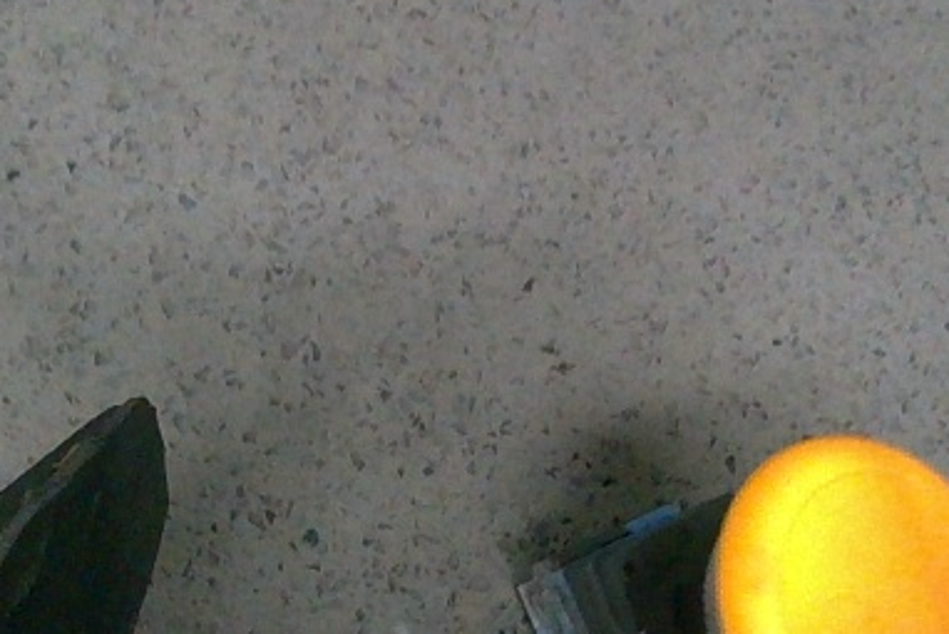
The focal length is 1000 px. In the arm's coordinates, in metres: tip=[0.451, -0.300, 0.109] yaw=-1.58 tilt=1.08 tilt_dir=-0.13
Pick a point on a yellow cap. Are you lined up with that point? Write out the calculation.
Yellow cap: pixel (865, 625)
Going straight down, the gripper lands at: (396, 577)
Offset right in the picture ≈ 0.036 m
Offset up in the picture ≈ -0.017 m
Picture right, in the arm's axes = (cos(yaw), sin(yaw)) = (cos(-1.58), sin(-1.58)) = (-0.009, -1.000)
Picture up, in the arm's axes = (-sin(yaw), cos(yaw)) = (1.000, -0.009)
Move = offset right * picture right + offset up * picture up = 0.036 * (-0.009, -1.000) + (-0.017) * (1.000, -0.009) = (-0.017, -0.036) m
New position = tip + move = (0.451, -0.300) + (-0.017, -0.036) = (0.434, -0.336) m
Distance to move = sqrt((-0.017)^2 + (-0.036)^2) = 0.040 m
Lined up (within 0.02 m)? 0.040 >= 0.02, so no
